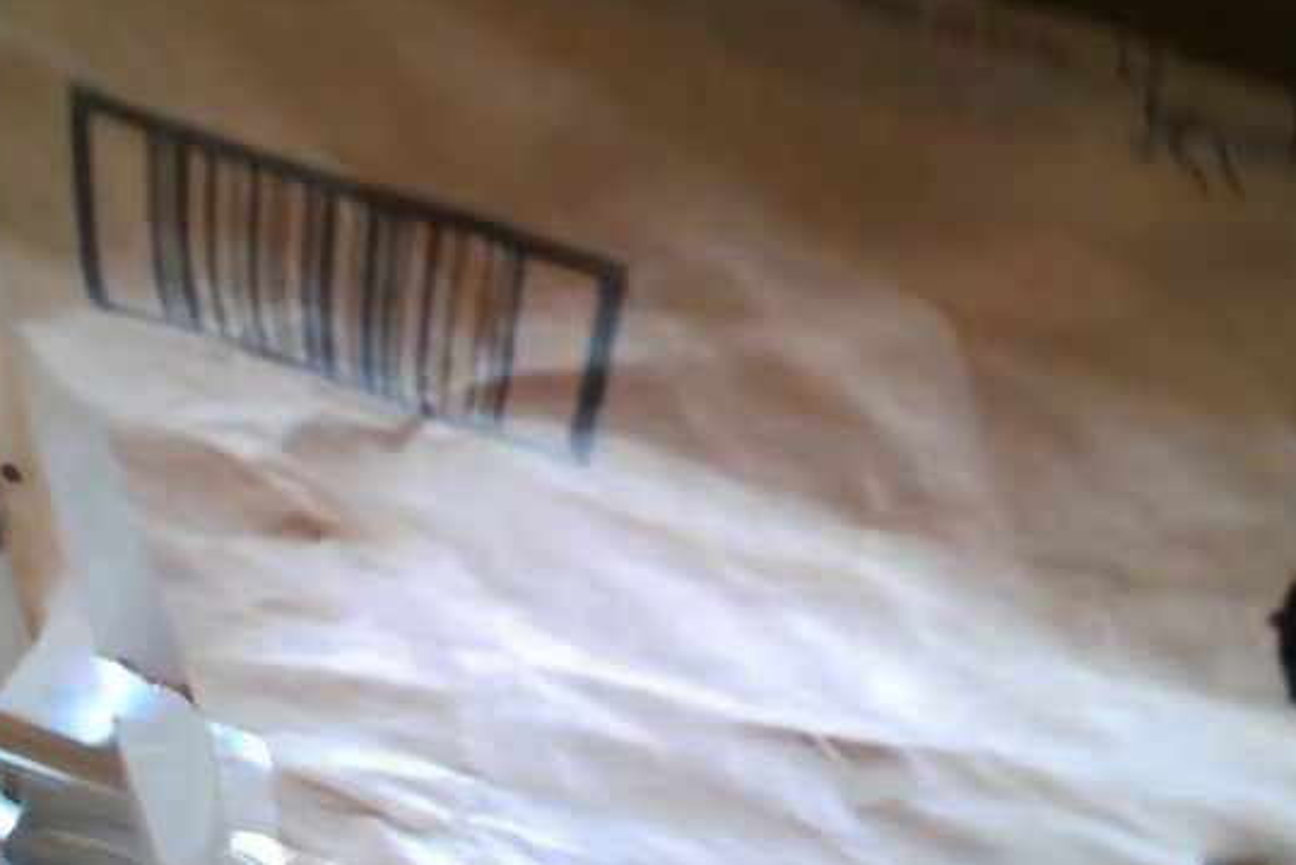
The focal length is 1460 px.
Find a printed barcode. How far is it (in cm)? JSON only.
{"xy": [343, 280], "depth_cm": 19.2}
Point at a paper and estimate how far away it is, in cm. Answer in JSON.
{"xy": [774, 562], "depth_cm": 21.4}
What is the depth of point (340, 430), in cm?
22.4
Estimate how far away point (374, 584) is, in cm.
27.5
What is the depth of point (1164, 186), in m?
0.16
